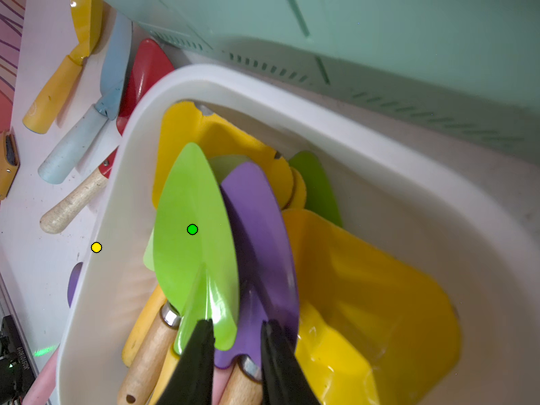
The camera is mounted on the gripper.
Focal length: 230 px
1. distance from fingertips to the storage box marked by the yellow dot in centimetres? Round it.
Roughly 10 cm
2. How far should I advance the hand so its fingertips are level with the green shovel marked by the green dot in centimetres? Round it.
Roughly 3 cm
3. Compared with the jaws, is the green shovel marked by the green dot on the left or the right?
Left
